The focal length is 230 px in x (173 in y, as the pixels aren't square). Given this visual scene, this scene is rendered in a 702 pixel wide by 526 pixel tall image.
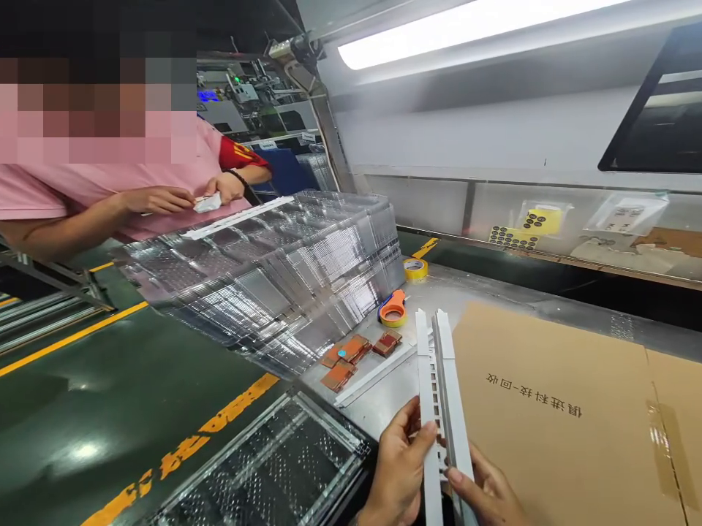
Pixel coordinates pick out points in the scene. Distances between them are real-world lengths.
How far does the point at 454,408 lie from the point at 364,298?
2.383ft

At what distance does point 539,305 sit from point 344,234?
0.69m

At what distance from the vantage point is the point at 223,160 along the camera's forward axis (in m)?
0.81

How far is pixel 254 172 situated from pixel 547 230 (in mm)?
896

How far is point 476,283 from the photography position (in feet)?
2.60

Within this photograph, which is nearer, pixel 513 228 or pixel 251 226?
pixel 513 228

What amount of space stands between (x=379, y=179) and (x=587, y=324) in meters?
0.89

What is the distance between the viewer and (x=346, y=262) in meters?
0.61

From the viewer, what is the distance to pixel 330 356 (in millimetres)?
671

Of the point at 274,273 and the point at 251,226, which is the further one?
the point at 251,226

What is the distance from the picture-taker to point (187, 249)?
615 mm

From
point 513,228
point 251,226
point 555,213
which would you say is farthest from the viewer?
point 251,226

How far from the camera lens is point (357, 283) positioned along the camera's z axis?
679 mm

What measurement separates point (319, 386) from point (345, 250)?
1.575 feet

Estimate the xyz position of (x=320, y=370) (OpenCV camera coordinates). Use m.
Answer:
(-0.080, 0.400, 0.680)

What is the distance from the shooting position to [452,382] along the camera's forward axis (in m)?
0.30

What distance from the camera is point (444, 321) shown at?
344 millimetres

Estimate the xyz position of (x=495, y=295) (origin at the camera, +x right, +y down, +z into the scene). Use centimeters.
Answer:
(50.1, 15.1, 73.1)

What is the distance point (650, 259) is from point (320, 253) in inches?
30.90

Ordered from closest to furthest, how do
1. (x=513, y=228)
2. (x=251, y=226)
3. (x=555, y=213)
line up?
1. (x=555, y=213)
2. (x=513, y=228)
3. (x=251, y=226)

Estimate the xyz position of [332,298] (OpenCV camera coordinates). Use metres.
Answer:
(-0.043, 0.125, 0.633)

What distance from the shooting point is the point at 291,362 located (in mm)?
640
